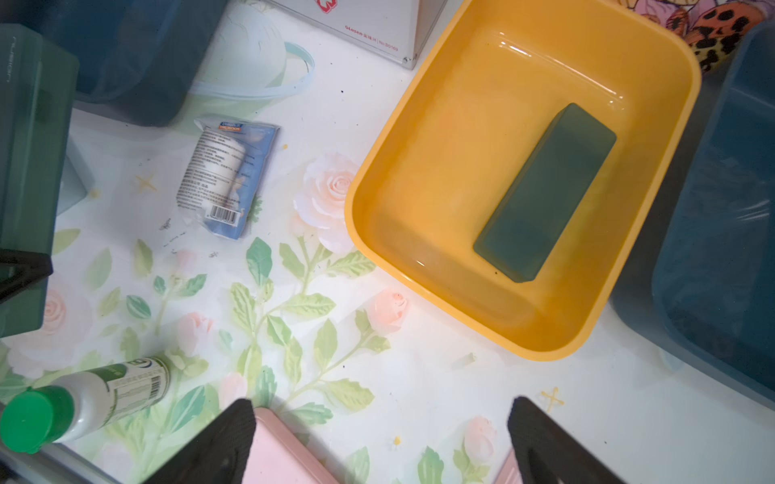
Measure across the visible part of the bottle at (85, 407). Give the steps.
Physical size ≈ 4.8 cm
Edge pixels: (73, 373), (94, 430)
Size in the image = √((94 - 73)² + (430 - 373)²) = 61 px
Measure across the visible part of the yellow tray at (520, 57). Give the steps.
Physical size ≈ 24.6 cm
Edge pixels: (402, 97), (644, 218)
Size in the image = √((644 - 402)² + (218 - 97)²) = 271 px
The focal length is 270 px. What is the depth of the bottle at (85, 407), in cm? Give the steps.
Depth = focal length × physical size / size in the image = 270 × 4.8 / 61 = 21.2 cm
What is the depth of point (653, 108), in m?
0.30
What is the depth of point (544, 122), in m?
0.34
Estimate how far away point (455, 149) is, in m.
0.33
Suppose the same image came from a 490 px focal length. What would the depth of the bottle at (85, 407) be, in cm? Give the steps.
Depth = focal length × physical size / size in the image = 490 × 4.8 / 61 = 38.6 cm
